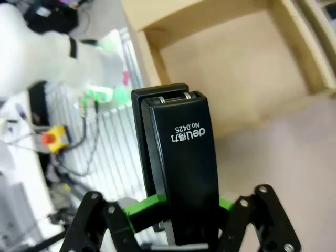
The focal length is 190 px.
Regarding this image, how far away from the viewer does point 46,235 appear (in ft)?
1.873

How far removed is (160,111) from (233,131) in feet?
0.544

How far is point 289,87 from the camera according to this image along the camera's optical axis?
0.264 metres

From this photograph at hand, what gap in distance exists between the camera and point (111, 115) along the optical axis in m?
0.548

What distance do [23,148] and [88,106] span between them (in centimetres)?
35.5

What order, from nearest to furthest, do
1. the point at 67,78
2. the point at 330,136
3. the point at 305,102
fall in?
the point at 305,102 → the point at 330,136 → the point at 67,78

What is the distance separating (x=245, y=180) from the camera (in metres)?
0.294

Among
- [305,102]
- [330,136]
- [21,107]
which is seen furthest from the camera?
[21,107]

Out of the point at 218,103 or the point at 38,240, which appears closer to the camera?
the point at 218,103

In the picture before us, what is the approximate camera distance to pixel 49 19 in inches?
52.55

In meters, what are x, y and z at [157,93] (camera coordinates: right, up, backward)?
(-0.007, 0.025, -0.129)

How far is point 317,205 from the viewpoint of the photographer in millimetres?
243

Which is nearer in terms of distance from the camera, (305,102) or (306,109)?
(305,102)

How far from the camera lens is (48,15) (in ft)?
4.242

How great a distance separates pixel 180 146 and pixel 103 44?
22.42 inches

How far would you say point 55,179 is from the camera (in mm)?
599

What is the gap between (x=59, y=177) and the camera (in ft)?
2.002

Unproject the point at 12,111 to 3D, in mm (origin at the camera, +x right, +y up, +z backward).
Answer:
(-640, 73, -598)

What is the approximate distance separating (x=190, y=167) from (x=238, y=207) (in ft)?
0.117

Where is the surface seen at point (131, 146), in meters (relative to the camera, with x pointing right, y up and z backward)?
(-0.104, -0.047, -0.529)

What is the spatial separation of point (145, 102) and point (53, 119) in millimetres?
706

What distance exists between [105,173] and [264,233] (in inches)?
21.63
